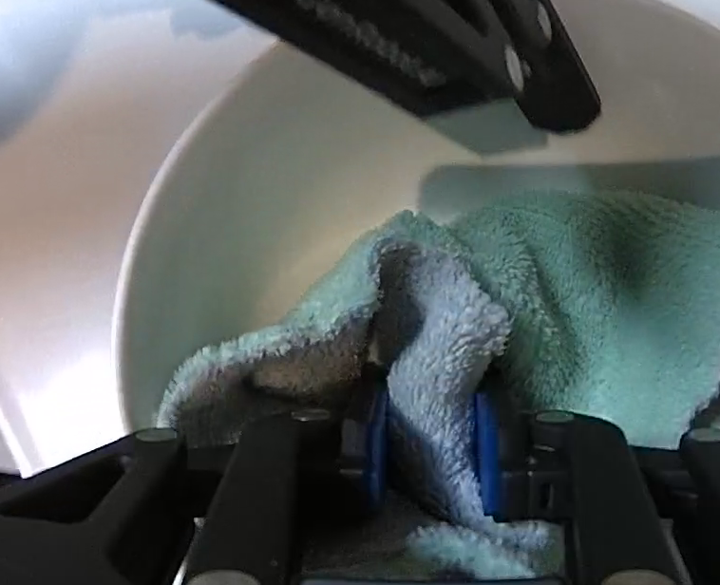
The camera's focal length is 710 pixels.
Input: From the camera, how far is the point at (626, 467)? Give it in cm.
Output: 8.0
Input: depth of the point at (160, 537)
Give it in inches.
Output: 3.0
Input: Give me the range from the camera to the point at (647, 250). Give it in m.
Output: 0.139
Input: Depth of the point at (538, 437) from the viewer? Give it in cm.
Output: 9.6
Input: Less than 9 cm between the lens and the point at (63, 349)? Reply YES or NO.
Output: NO
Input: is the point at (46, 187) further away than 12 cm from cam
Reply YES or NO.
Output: YES
